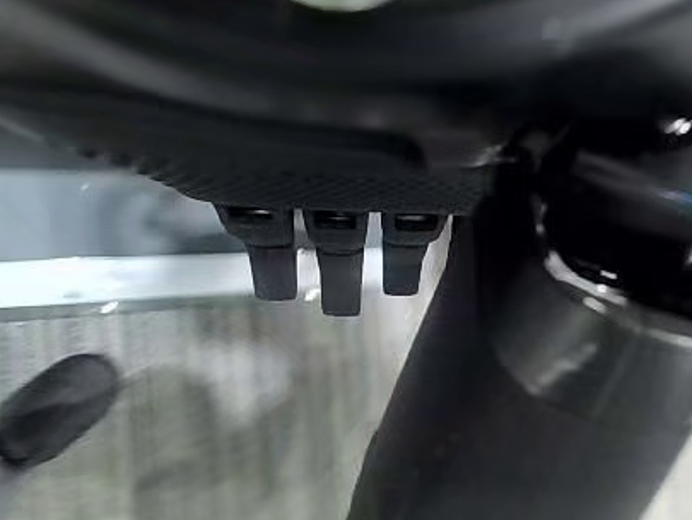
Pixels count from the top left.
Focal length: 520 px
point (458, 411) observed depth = 7 centimetres.
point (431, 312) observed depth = 8 centimetres.
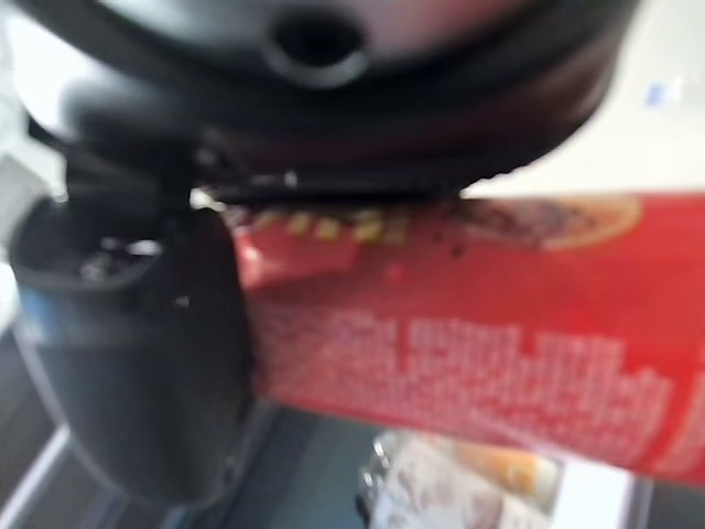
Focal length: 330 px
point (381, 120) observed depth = 5 centimetres.
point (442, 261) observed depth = 6 centimetres.
